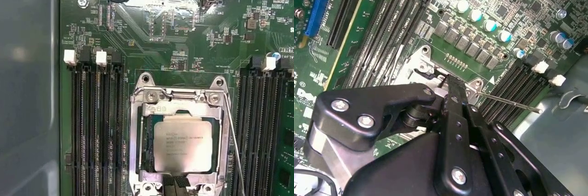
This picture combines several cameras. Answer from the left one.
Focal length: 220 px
Q: Would the cpu at [183, 146] make it through a 20 mm-wide passage?
A. Yes B. No
A: B
Q: Report the point-to-point distance between the cpu at [183, 146] and the socket at [134, 133].
A. 27 mm B. 19 mm C. 38 mm D. 54 mm
A: C
